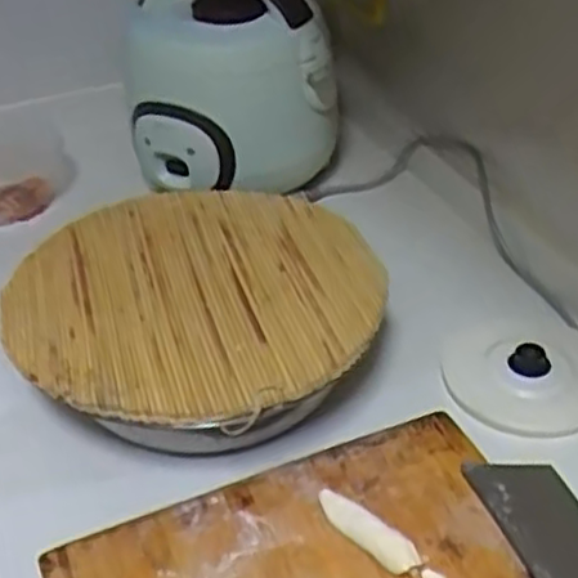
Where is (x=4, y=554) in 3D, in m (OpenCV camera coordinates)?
(-0.232, 0.216, 0.706)

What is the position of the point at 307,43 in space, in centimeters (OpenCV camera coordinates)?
(1.9, -26.7, 95.4)

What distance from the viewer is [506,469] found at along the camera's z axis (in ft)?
2.321

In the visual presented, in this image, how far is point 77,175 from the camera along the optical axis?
1.140 meters

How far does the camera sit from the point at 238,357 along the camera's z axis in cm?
71.0

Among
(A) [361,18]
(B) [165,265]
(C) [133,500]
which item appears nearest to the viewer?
(C) [133,500]

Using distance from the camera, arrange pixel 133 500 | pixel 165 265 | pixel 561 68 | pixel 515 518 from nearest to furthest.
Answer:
pixel 515 518 < pixel 133 500 < pixel 165 265 < pixel 561 68

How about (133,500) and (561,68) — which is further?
(561,68)

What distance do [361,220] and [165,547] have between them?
567 mm

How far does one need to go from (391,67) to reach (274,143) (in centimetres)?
16.3

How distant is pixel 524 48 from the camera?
1055 mm

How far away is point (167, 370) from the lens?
71.4cm

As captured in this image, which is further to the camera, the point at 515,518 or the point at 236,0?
the point at 236,0

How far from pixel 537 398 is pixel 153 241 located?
1.258 feet

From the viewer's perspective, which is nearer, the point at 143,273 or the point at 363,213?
the point at 143,273

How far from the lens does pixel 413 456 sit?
2.350 ft

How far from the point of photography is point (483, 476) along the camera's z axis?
68.2cm

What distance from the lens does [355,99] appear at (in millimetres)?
1049

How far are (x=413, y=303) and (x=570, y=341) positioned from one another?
258 mm

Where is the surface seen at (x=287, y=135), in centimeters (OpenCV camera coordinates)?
(-0.2, -18.2, 104.2)

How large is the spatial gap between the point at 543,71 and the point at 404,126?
181mm

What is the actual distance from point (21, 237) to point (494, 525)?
2.366ft

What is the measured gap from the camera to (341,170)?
1115mm
